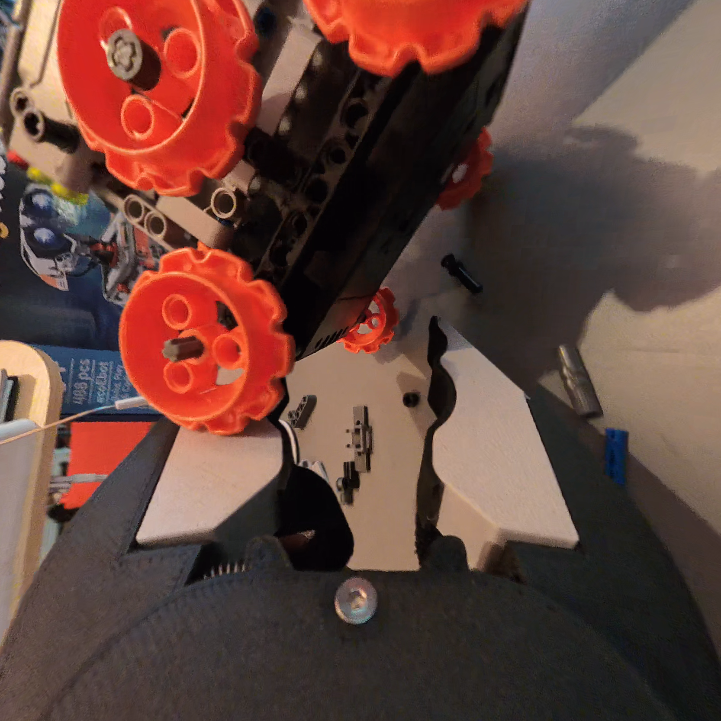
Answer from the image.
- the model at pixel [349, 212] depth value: 8.5 centimeters
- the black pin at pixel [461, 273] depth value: 15.3 centimeters
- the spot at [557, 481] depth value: 7.0 centimeters
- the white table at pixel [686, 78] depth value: 10.4 centimeters
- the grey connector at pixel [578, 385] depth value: 11.5 centimeters
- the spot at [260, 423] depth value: 8.5 centimeters
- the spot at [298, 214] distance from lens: 8.0 centimeters
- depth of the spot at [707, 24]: 10.1 centimeters
